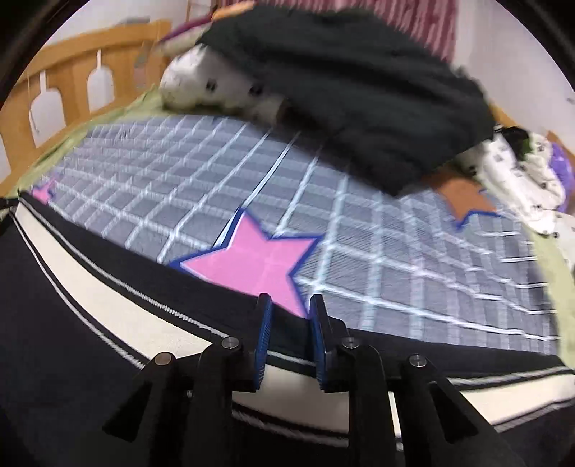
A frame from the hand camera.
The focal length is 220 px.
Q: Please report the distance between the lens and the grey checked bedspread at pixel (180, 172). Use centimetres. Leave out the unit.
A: 23.7
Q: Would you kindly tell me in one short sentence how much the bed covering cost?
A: I'm afraid the photo can't tell us how much it cost.
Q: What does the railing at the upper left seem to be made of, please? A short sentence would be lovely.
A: It seems to be made of wood.
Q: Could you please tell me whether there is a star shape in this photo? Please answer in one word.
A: Yes
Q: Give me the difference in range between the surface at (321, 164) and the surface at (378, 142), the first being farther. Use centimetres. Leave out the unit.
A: 4.9
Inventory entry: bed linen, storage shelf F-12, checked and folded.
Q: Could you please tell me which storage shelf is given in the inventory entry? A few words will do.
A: Shelf F-12
